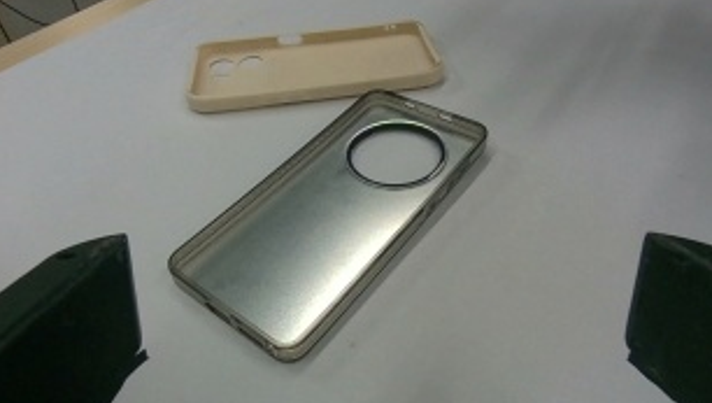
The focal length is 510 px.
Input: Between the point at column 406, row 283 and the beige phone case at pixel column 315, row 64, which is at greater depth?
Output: I think the beige phone case at pixel column 315, row 64.
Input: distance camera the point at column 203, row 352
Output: The camera is 20.1cm from the point at column 203, row 352.
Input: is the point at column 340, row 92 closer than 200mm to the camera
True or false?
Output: false
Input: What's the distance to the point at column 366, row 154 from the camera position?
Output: Maybe 28.9cm.
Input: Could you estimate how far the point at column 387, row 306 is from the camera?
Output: 21.4cm or so.
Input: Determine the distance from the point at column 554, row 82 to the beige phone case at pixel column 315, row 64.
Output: About 16.3cm apart.
